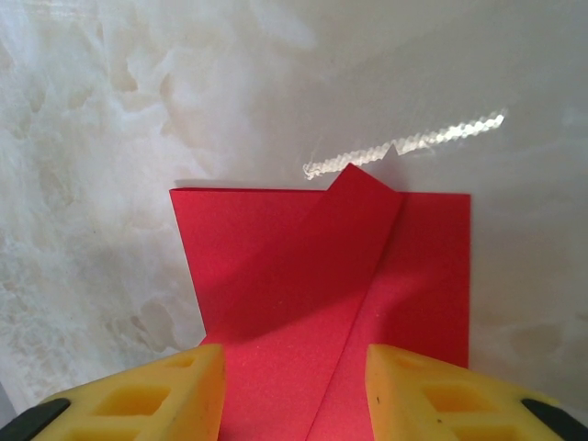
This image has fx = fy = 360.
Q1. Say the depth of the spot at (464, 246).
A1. 7.6 cm

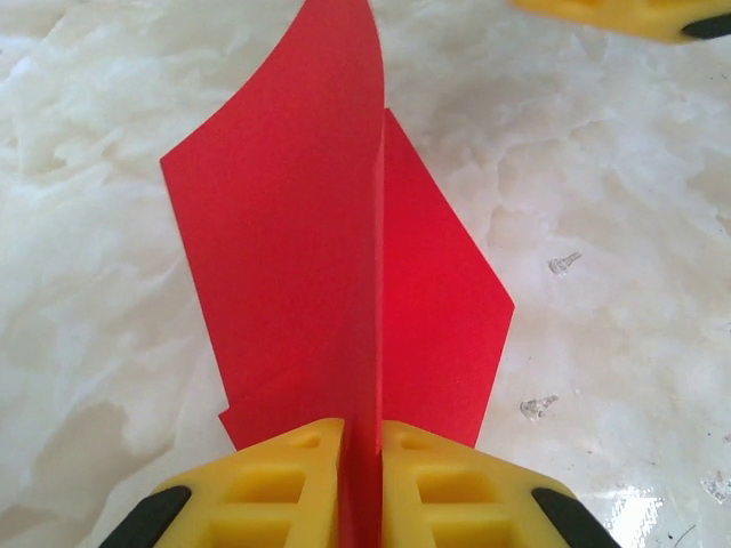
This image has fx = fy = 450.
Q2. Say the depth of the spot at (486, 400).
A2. 13.4 cm

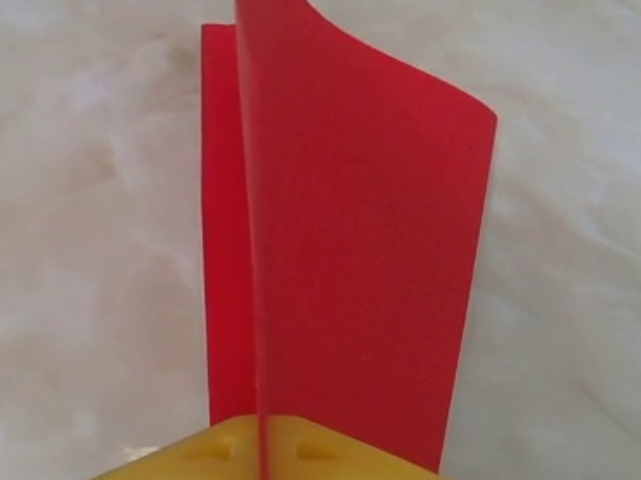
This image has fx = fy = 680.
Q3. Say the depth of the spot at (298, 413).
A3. 13.6 cm

